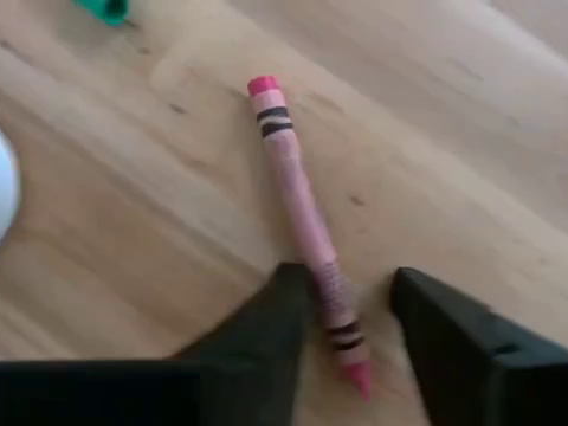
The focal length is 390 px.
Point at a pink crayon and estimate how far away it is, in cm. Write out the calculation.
Location: (270, 105)
Endpoints: (259, 77), (367, 396)
Apparent span = sqrt((367 - 259)^2 + (396 - 77)^2) = 337 px
Real span ≈ 8.5 cm
Depth = focal length * real span / apparent span = 390 * 8.5 / 337 = 9.8 cm
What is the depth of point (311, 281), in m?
0.097
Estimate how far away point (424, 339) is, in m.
0.085
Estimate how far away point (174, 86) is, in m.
0.094
